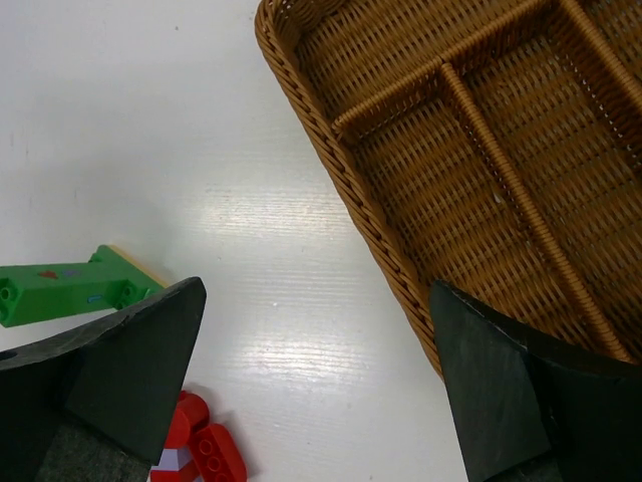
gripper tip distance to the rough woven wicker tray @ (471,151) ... 21.9 cm
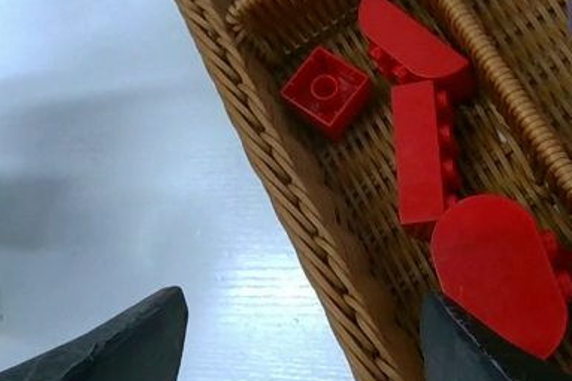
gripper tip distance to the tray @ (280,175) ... 10.7 cm
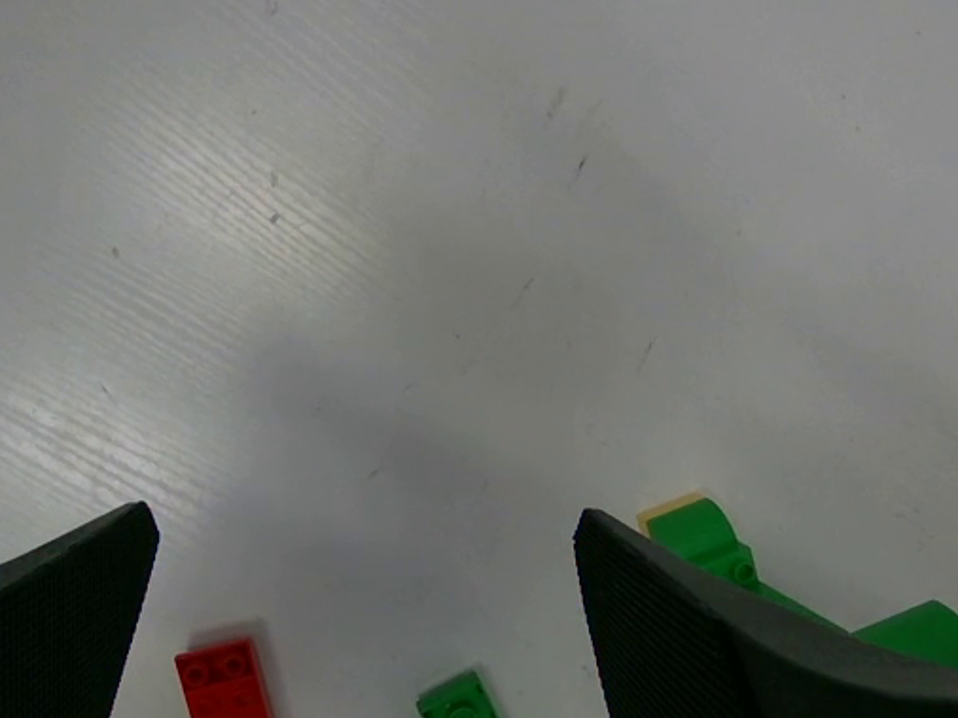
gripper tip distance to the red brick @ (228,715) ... 20.4 cm
